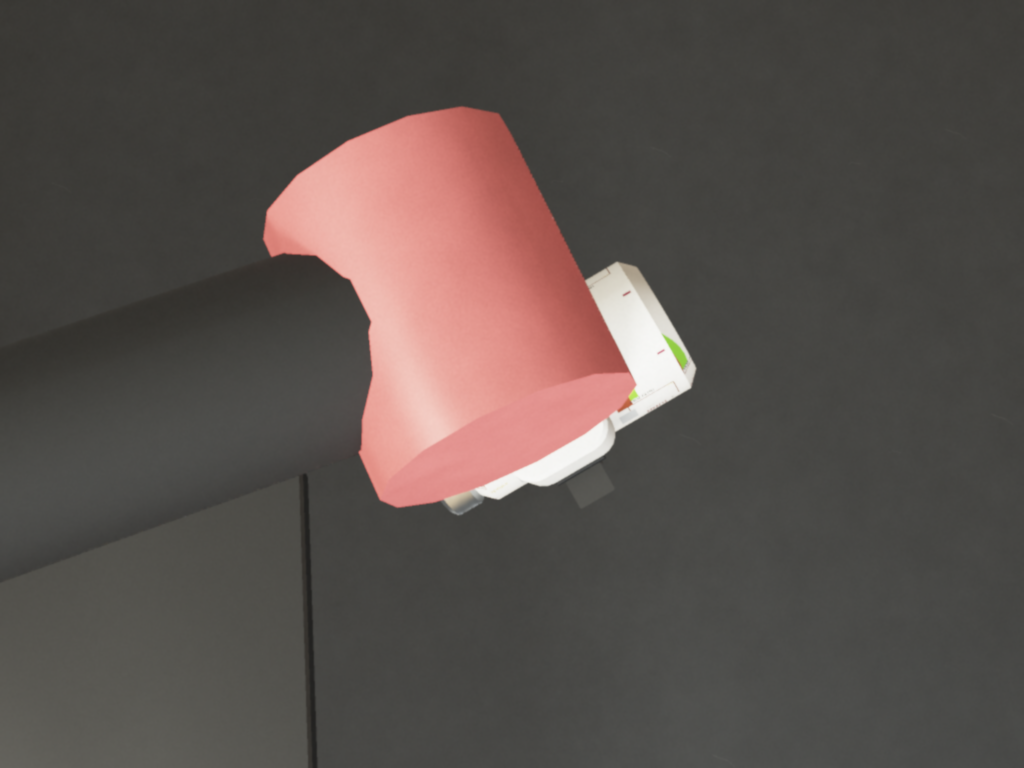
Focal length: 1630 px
Q: What's the front-to-back distance from the spot at (406, 393) to the spot at (619, 698), relative to the camera?
Options: 2.0ft | 3.8ft
A: 3.8ft
Q: What's the front-to-back distance from the spot at (406, 231) to the spot at (995, 63), relative to the camera?
Options: 2.5ft | 4.5ft
A: 4.5ft
Q: Depth estimate for the spot at (820, 376), please.
Options: 5.6ft | 2.6ft
A: 5.6ft
Q: Estimate the true distance between the spot at (893, 78) and the spot at (406, 393).
Options: 4.9ft | 10.7ft | 23.4ft
A: 4.9ft
Q: Estimate the true distance between the spot at (364, 477) and the spot at (820, 376).
Options: 1.6ft | 6.9ft | 3.3ft
A: 1.6ft
Q: Estimate depth: the spot at (364, 477).
Options: 5.5ft | 2.1ft | 8.9ft | 3.4ft
A: 5.5ft
Q: Estimate the distance between the camera and the spot at (893, 78).
Options: 6.0ft | 10.9ft
A: 6.0ft
